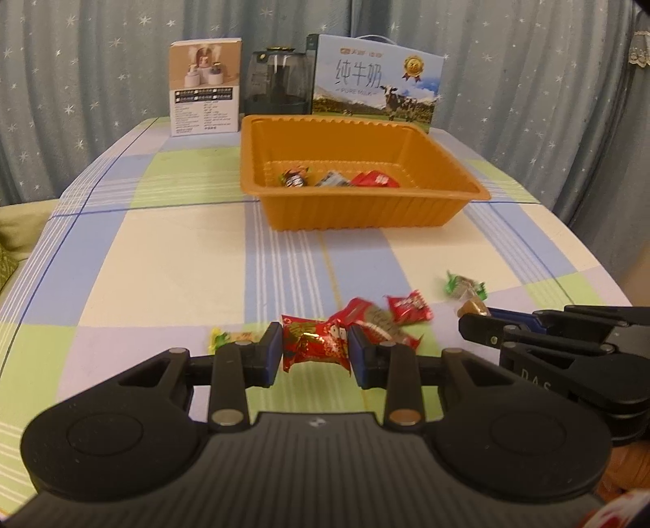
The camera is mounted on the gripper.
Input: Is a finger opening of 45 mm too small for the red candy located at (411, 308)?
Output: nope
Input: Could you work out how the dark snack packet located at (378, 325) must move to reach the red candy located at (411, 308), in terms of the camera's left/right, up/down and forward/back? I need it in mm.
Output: right by 33 mm, up by 4 mm and forward by 33 mm
